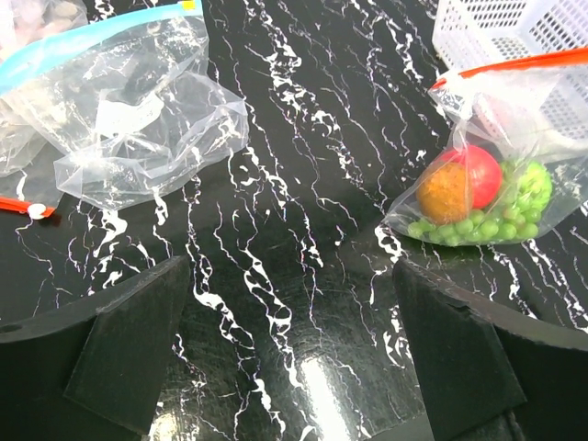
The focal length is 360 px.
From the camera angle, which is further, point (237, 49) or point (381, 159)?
point (237, 49)

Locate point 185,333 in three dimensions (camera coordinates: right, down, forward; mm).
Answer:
(-110, 109, 357)

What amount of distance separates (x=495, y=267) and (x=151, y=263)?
15.92 inches

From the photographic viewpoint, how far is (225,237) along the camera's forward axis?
1.337ft

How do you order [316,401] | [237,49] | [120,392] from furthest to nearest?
[237,49] > [316,401] > [120,392]

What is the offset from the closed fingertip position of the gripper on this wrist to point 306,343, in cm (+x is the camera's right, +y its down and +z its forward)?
(1.3, 10.4, 21.9)

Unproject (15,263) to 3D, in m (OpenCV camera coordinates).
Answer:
(-0.288, 0.041, 0.364)

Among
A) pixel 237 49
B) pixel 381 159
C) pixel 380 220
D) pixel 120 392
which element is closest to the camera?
pixel 120 392

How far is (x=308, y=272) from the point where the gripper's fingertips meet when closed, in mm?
256

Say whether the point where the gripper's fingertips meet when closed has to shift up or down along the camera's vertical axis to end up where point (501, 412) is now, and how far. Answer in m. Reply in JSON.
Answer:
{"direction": "down", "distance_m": 0.017}

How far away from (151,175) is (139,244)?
0.254 feet

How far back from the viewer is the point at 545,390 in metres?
0.057

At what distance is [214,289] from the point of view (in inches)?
14.97

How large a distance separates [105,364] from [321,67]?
549 mm

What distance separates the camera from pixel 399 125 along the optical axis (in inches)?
20.40

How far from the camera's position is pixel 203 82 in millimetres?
492

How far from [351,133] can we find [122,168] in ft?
0.971

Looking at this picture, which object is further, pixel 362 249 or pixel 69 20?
pixel 69 20

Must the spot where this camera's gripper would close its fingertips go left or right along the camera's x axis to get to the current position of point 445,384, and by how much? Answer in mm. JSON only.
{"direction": "right", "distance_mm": 41}

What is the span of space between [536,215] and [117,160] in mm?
460

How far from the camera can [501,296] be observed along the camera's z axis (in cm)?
42.0

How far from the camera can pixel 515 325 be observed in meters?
0.080

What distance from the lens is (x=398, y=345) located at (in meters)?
0.379

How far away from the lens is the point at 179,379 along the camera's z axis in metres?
0.338

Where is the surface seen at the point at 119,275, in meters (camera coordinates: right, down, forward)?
(-0.184, 0.054, 0.373)

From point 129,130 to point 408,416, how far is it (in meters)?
0.432
